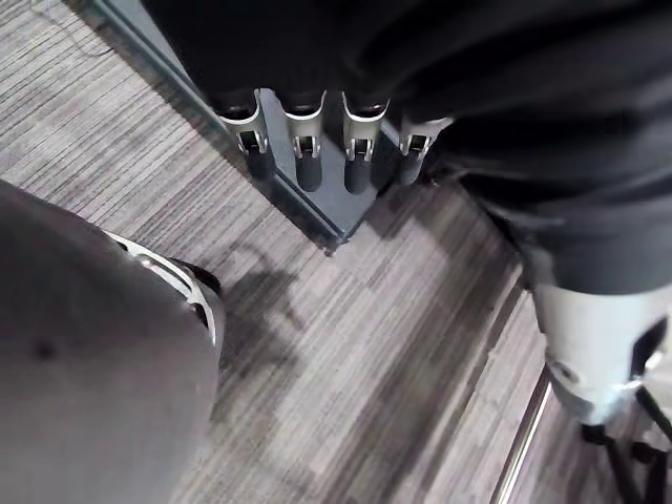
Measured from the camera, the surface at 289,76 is 79 mm away.
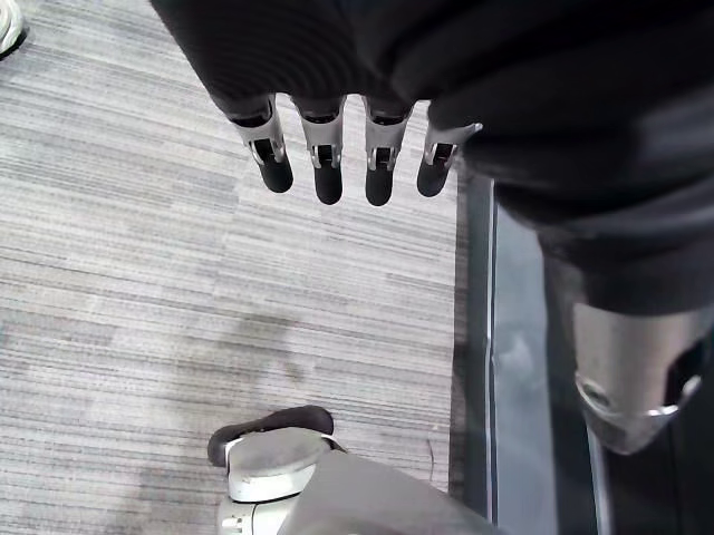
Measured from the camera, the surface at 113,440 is 486 mm away.
